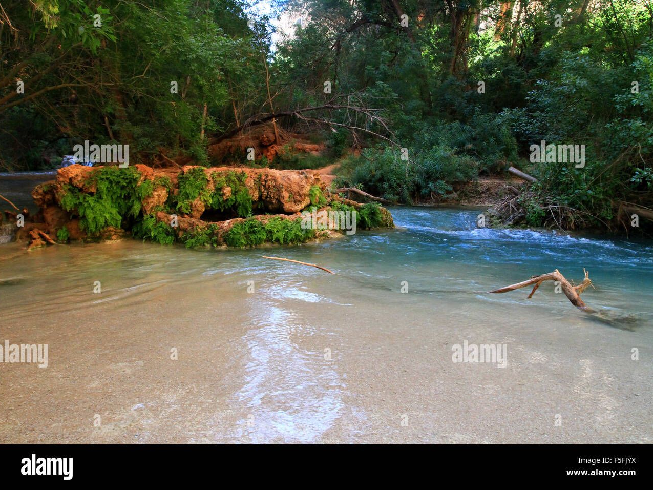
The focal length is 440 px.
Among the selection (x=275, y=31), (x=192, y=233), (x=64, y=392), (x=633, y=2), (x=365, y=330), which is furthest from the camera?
(x=275, y=31)

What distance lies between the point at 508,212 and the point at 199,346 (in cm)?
1264

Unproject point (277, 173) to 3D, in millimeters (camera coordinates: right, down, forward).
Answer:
(-1346, -1956, 11959)

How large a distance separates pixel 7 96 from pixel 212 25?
325 inches

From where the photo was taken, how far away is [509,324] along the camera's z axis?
542cm

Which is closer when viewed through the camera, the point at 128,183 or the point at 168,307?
the point at 168,307

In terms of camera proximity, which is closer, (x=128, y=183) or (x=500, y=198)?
(x=128, y=183)

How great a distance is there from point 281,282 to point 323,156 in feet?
64.9

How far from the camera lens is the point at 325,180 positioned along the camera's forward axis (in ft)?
48.6

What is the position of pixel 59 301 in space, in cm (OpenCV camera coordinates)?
(-373, 78, 611)

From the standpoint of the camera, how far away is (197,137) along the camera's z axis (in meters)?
17.5

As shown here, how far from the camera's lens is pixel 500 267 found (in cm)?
919

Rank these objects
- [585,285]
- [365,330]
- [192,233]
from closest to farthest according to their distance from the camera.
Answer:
[365,330], [585,285], [192,233]

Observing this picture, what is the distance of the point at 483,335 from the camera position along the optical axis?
4997 mm

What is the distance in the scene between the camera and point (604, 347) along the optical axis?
15.3ft

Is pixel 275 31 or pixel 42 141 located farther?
pixel 275 31

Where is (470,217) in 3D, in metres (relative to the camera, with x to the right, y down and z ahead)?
(5.31, -1.01, 16.10)

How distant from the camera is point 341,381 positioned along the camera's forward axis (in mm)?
3884

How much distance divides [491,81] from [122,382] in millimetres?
27635

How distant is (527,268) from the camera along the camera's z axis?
9069 millimetres

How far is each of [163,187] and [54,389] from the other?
8.11 metres

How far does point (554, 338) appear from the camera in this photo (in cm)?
492

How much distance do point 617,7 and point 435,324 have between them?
516 inches
